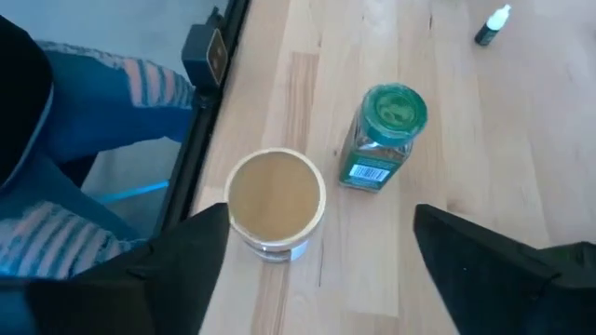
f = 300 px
> Does the spice jar at 382,138 or the tan-lid jar at 276,202 sit farther from the camera?
[A] the tan-lid jar
[B] the spice jar
[B] the spice jar
> width of the tan-lid jar at 276,202?
[A] 5.8 centimetres
[B] 11.0 centimetres
[C] 20.9 centimetres
[A] 5.8 centimetres
> Estimate, in the real 3D scene, the distance from the tan-lid jar at 276,202 to the spice jar at 382,138.
[A] 15.8 centimetres
[B] 8.3 centimetres
[B] 8.3 centimetres
